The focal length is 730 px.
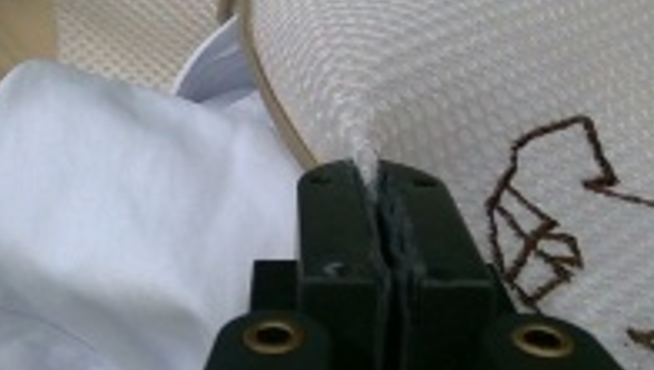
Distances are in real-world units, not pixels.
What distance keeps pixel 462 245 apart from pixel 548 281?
109mm

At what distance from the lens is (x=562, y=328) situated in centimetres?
7.2

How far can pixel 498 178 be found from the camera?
7.21 inches

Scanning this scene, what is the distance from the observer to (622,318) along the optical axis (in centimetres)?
18.3

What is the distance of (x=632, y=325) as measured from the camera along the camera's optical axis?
183mm

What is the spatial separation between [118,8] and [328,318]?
183 millimetres

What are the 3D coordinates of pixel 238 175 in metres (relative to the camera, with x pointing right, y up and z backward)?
(-0.017, 0.002, -0.138)

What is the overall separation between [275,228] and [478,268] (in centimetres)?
5.6

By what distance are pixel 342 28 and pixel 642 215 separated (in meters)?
0.096

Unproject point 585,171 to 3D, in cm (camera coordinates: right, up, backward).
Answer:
(6.9, 0.4, -19.7)

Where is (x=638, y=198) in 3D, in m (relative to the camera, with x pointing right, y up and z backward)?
(0.085, -0.004, -0.201)

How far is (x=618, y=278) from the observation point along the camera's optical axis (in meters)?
0.188

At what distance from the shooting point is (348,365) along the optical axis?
7.8 cm

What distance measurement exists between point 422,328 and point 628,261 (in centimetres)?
13.5

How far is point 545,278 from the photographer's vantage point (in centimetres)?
18.2

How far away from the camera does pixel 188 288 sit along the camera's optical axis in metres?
0.122

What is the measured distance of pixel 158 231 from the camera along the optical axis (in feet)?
0.424
